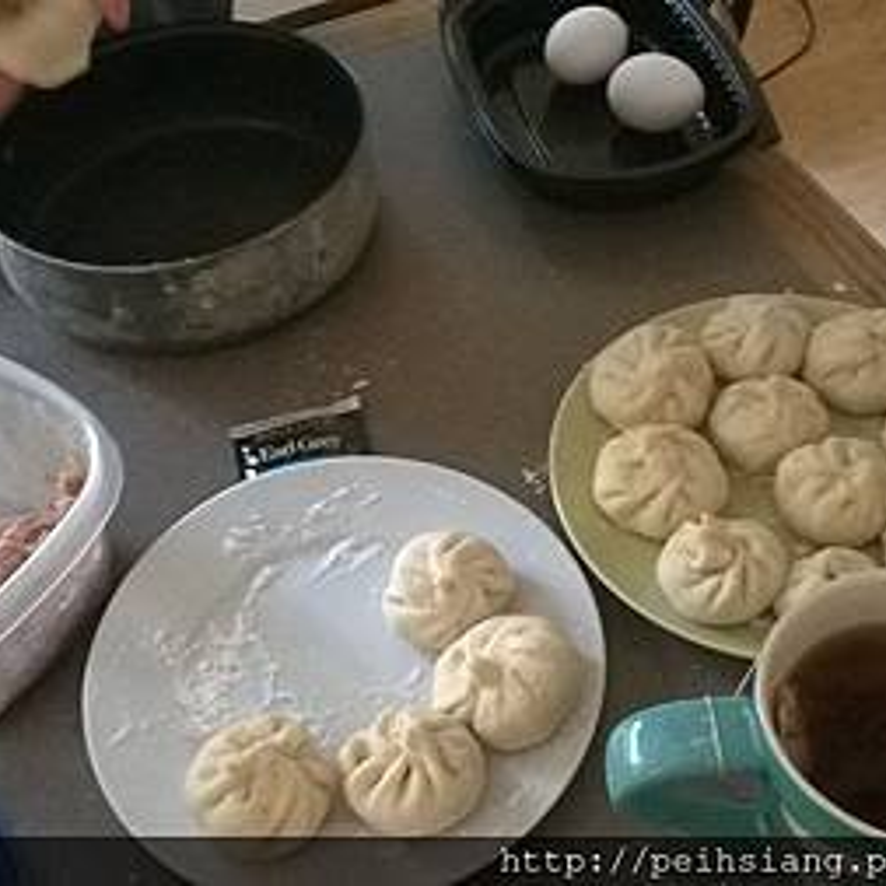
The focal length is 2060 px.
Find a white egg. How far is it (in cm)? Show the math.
Position in the image: (653, 92)
Endpoints: (607, 92), (702, 96)
Size in pixels = √((702 − 607)² + (96 − 92)²) = 95 px
True size ≈ 4.7 cm
Distance = focal length × true size / size in pixels = 2060 × 4.7 / 95 = 101.9 cm
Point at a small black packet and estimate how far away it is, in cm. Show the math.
Position in the image: (299, 435)
Endpoints: (236, 453), (362, 421)
Size in pixels = √((362 − 236)² + (453 − 421)²) = 130 px
True size ≈ 6.0 cm
Distance = focal length × true size / size in pixels = 2060 × 6.0 / 130 = 95.1 cm
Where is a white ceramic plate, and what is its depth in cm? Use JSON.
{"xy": [747, 492], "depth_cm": 92.1}
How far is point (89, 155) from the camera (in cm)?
102.3
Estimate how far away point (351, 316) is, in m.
1.001
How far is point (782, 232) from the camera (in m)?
1.012
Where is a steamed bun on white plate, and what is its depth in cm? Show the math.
Position in the image: (260, 779)
Endpoints: (187, 786), (334, 775)
Size in pixels = √((334 − 187)² + (786 − 775)²) = 147 px
True size ≈ 5.9 cm
Distance = focal length × true size / size in pixels = 2060 × 5.9 / 147 = 82.7 cm
